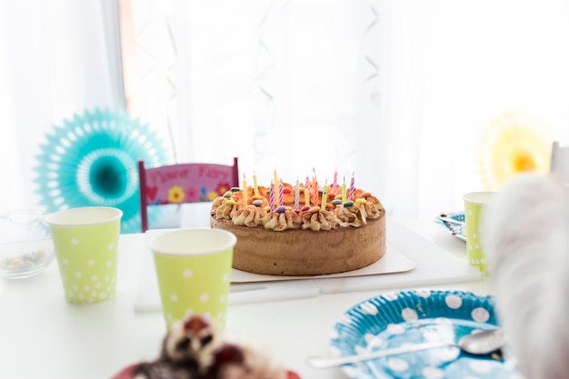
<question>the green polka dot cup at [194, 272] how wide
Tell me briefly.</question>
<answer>7.4 centimeters</answer>
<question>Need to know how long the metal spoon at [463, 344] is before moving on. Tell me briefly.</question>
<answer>It measures roughly 19.7 centimeters.</answer>
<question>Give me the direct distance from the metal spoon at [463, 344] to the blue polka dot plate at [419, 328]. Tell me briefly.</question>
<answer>Looks like 6.3 centimeters.</answer>
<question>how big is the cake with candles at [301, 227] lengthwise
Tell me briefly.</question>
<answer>It's 22.5 centimeters long.</answer>
